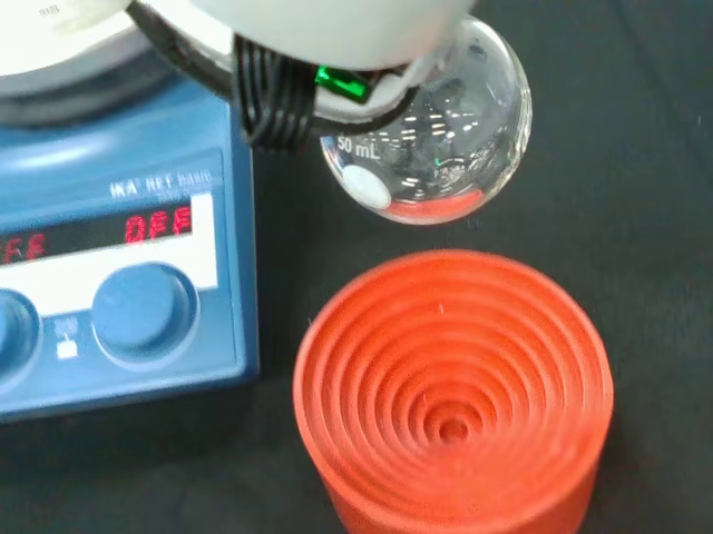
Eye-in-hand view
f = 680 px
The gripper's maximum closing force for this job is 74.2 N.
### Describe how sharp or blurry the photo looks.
The photo looks somewhat soft and slightly blurry.

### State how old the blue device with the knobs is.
I can't tell the age of the blue device from a photo.

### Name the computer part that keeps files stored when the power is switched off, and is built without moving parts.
A solid-state drive (SSD)

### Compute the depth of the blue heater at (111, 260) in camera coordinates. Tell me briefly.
Close to 265 millimeters.

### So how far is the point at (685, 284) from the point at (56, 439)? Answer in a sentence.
It's about 254 millimeters.

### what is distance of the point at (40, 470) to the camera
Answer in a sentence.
It's about 274 millimeters away.

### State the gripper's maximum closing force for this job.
74.2 N

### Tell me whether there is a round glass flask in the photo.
Yes, a round clear glass flask is in view.

